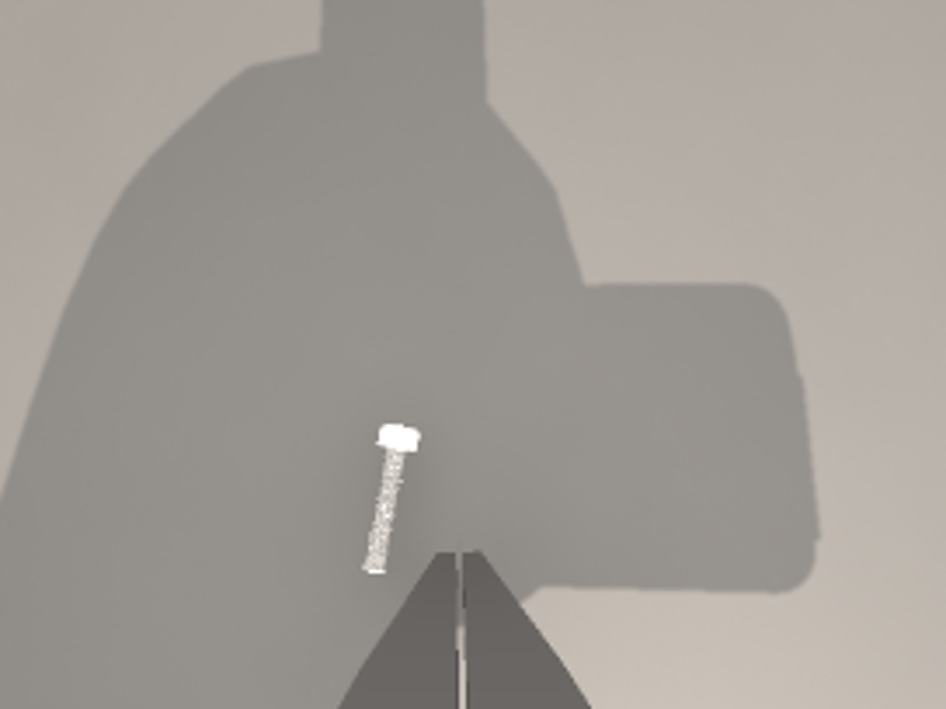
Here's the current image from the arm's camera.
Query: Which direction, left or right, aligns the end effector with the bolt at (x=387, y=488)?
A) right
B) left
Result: B
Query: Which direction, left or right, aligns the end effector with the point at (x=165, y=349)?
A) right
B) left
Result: B
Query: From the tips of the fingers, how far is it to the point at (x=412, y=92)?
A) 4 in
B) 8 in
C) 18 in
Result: A
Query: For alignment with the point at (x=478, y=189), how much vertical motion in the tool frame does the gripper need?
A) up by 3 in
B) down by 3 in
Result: A
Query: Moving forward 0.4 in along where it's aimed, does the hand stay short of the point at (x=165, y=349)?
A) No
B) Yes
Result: B
